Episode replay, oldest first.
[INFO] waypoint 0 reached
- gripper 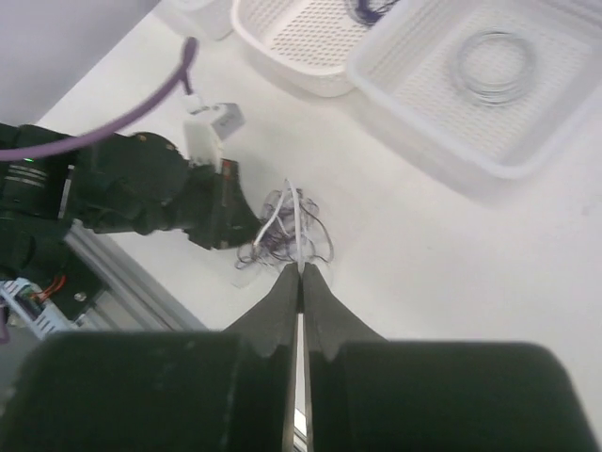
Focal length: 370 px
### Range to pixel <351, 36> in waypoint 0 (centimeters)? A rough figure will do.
62 centimeters

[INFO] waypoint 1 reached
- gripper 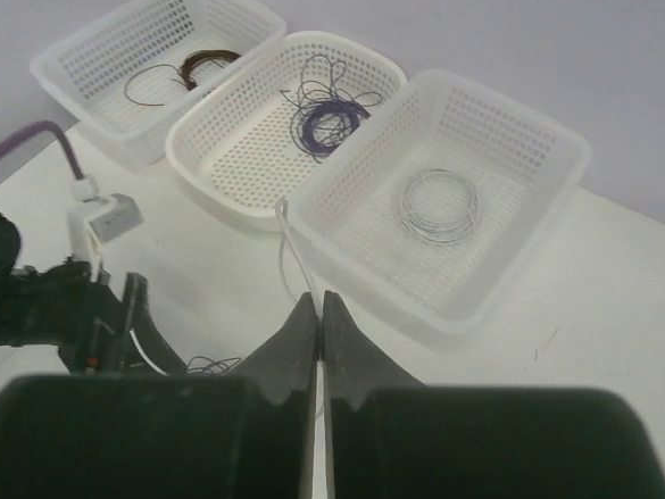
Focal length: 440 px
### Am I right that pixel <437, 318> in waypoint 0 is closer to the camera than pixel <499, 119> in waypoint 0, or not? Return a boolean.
true

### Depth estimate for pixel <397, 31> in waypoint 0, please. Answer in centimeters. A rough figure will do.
50 centimeters

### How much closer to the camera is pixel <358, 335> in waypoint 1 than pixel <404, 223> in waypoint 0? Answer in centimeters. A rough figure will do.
40 centimeters

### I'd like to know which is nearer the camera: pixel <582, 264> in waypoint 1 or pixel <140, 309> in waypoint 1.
pixel <140, 309> in waypoint 1

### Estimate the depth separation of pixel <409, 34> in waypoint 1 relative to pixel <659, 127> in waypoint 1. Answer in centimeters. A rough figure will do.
10 centimeters

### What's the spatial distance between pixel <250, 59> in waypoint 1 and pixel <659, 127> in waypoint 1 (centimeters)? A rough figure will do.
58 centimeters

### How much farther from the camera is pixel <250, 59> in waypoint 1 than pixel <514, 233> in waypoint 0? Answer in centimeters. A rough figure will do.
22 centimeters

